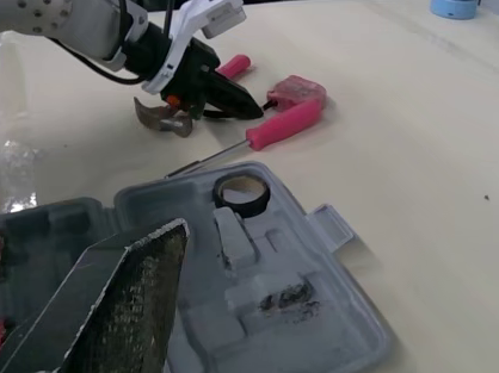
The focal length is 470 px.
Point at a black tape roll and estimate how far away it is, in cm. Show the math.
Pixel: (242, 192)
Edges: (213, 196), (270, 196)
Apparent size = 270 - 213 = 57 px
Real size ≈ 4.3 cm
Depth = focal length * real size / apparent size = 470 * 4.3 / 57 = 35.5 cm
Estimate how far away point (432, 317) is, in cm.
30.1
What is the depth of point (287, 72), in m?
0.584
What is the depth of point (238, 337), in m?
0.268
